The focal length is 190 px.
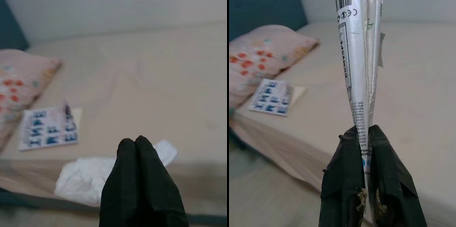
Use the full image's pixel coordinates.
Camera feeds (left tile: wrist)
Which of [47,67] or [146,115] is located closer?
[146,115]

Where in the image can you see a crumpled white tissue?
[86,177]

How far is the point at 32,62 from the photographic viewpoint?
0.816 metres

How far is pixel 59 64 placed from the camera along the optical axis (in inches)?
35.81

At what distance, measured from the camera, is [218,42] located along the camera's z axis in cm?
80.9

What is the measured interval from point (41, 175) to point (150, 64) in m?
0.571

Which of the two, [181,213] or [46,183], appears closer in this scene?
[181,213]

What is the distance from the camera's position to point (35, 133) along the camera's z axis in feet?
1.998

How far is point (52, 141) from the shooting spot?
57.8cm

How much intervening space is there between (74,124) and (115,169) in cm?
54.0

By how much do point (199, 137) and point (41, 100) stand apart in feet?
1.898

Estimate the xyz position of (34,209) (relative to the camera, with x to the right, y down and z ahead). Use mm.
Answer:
(-365, 444, 893)

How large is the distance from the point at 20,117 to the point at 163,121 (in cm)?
49.4

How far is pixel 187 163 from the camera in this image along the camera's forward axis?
450 mm

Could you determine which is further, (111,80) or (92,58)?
(92,58)

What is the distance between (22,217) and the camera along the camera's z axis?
0.875 meters

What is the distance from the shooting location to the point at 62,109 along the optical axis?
652mm

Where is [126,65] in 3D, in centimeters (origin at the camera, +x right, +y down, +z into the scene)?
(5.3, -20.1, 81.0)
